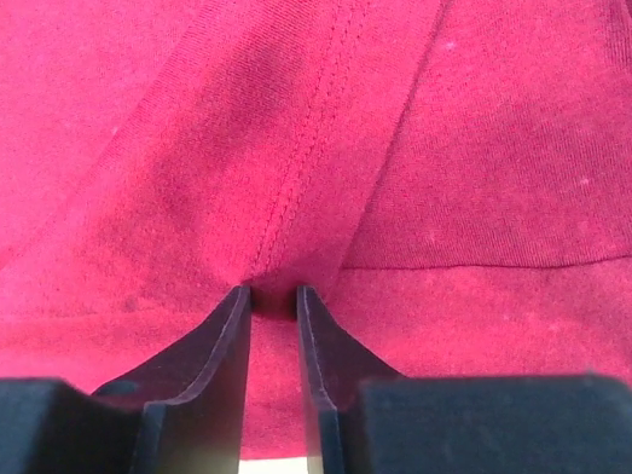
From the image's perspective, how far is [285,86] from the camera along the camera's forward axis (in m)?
0.14

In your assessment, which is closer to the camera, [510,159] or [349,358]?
[349,358]

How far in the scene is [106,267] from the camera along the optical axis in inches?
5.86

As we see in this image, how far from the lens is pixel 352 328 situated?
0.16 m

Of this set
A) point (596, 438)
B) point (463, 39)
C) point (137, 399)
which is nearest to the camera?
point (596, 438)

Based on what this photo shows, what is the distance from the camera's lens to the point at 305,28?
13.0cm

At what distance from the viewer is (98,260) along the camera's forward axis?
5.82 inches

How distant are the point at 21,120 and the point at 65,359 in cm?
8.6

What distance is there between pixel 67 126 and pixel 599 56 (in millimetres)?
157

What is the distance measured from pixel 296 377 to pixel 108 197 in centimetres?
8.6

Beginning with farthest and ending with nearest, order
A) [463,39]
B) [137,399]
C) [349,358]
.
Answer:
[463,39] > [349,358] > [137,399]

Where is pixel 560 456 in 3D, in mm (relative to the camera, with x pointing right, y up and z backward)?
(16, -14, -31)

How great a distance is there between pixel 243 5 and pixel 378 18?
3.7 cm

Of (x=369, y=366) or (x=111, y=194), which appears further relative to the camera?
(x=111, y=194)

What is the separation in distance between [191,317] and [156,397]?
9.4 cm

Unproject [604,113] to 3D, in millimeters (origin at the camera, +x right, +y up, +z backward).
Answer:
(78, 34, -131)

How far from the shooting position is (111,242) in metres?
0.15

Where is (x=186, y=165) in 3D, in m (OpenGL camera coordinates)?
(-0.039, 0.022, -0.143)

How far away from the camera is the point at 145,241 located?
149 millimetres

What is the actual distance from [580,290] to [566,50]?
0.07 metres

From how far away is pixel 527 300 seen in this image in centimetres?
15.0

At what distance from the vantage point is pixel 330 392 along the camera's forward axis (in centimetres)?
7.0

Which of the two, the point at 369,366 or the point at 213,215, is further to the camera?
the point at 213,215
